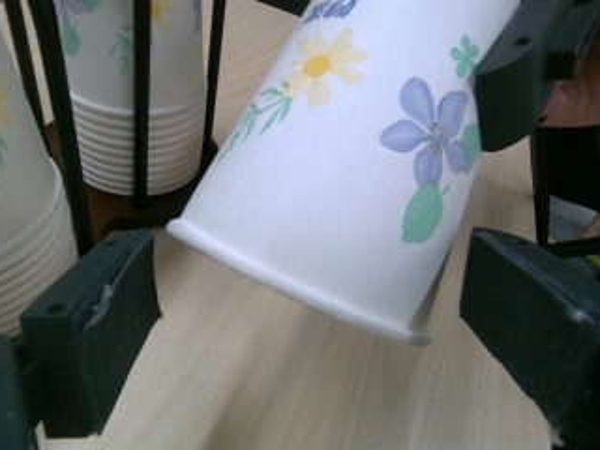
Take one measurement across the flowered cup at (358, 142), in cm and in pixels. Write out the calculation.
Physical span ≈ 5.3 cm
Opposite edges: (246, 111), (473, 174)
Span in pixels = √((473 - 246)² + (174 - 111)²) = 236 px
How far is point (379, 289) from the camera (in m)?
0.081
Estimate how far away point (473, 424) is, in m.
0.180
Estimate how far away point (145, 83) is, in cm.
16.4
